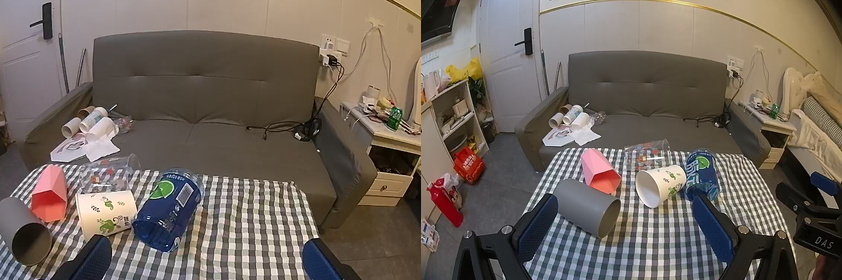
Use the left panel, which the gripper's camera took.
1. Quick one: is the blue cup located at <169, 210> under 25 millimetres wide? Write 1 for yes and 0 for no.
0
2. distance camera the blue cup located at <169, 210>
Use a full sentence.
The depth of the blue cup located at <169, 210> is 275 millimetres.
